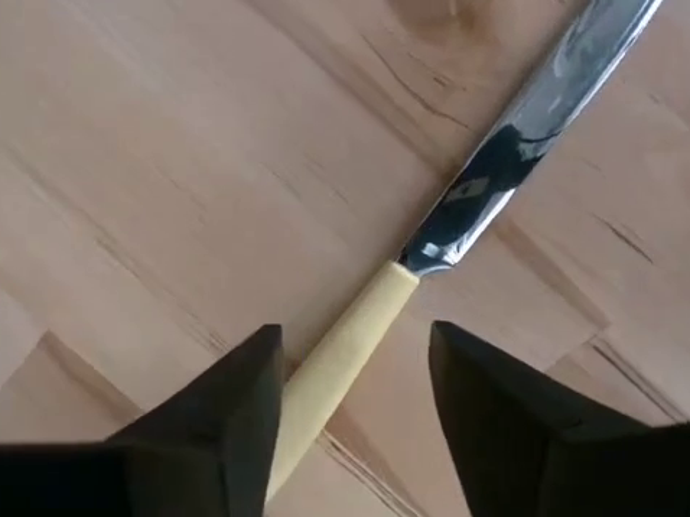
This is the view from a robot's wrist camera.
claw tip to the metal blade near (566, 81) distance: 81 millimetres
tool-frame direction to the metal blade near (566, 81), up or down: up
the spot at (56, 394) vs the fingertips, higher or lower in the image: lower
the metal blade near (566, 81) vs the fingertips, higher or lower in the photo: higher
